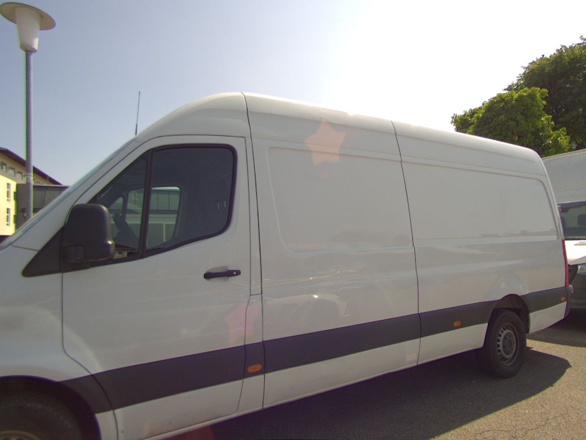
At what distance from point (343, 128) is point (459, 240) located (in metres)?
1.65

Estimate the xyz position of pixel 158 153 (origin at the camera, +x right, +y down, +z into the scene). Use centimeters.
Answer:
(-85, -40, 230)

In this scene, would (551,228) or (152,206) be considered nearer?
(152,206)

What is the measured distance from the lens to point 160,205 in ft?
7.80

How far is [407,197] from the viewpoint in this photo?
131 inches

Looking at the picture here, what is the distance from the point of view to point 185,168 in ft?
8.10

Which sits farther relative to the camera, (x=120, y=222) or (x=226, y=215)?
(x=226, y=215)

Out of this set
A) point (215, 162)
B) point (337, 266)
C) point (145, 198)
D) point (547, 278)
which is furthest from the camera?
point (547, 278)

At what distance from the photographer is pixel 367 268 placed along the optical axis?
294 centimetres

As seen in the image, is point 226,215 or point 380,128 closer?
point 226,215

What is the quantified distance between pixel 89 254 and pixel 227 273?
31.8 inches

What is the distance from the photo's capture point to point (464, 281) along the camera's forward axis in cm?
354

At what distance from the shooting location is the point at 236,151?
8.38ft

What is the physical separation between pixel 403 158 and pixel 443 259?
1.00 meters

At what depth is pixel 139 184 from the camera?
2168 mm

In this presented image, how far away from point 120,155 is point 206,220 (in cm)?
66

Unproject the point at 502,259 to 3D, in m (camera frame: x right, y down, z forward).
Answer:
(2.28, 0.41, 3.89)

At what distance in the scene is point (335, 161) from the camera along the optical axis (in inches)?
118

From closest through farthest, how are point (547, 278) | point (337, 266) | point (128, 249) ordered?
1. point (128, 249)
2. point (337, 266)
3. point (547, 278)

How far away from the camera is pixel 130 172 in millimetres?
2216

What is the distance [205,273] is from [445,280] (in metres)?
2.31

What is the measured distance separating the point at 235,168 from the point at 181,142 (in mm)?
387

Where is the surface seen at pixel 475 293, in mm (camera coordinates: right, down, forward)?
(1841, 709, 3599)
